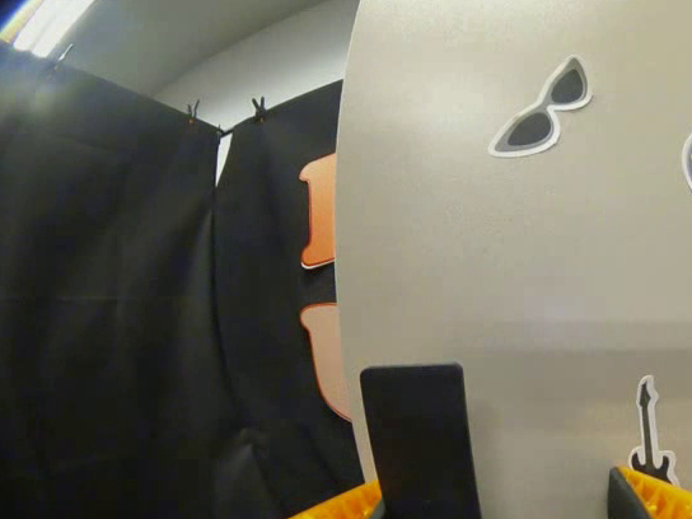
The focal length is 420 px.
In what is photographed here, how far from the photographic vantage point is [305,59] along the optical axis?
5.078 feet

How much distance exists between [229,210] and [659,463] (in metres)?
0.908

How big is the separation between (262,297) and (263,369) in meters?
0.159

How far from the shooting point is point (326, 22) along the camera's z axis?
155.9 cm

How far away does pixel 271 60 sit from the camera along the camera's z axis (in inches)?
64.74

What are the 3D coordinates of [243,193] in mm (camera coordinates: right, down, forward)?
(-233, -162, 895)

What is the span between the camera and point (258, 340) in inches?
31.93

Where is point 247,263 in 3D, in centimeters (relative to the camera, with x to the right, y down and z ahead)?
(-20.6, 0.6, 84.9)

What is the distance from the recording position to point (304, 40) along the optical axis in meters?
1.587

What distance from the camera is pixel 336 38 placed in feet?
4.940

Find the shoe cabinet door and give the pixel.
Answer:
(644, 274)

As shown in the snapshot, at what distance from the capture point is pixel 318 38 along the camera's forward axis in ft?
5.088

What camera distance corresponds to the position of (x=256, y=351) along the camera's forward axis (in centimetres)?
80.9
